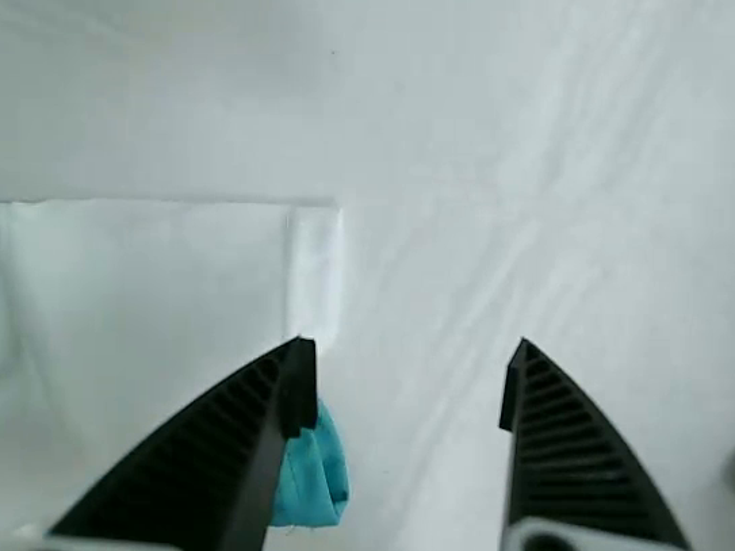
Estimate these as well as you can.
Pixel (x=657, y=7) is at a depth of 18 cm.
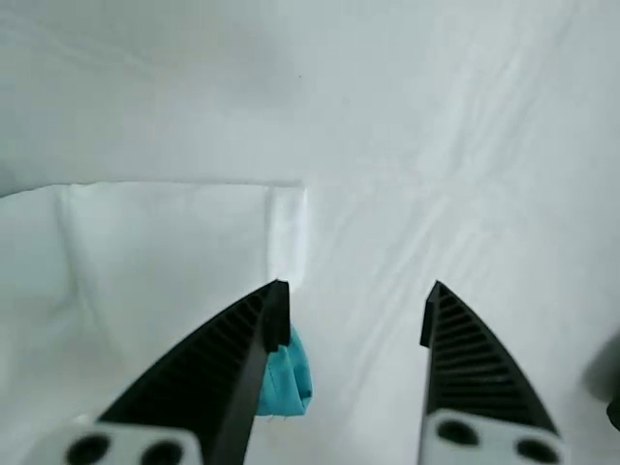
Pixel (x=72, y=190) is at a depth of 19 cm.
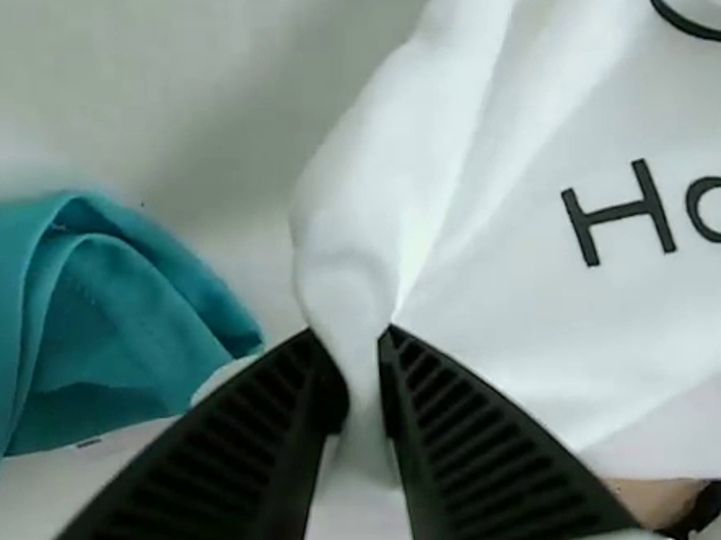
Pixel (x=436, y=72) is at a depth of 14 cm.
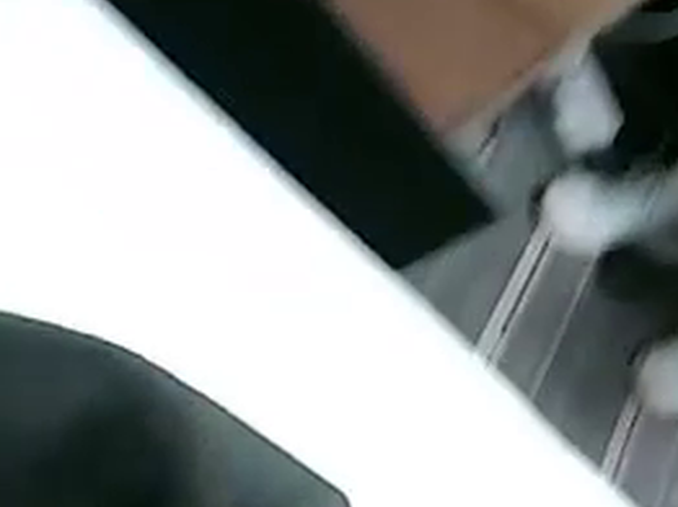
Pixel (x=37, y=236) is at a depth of 35 cm.
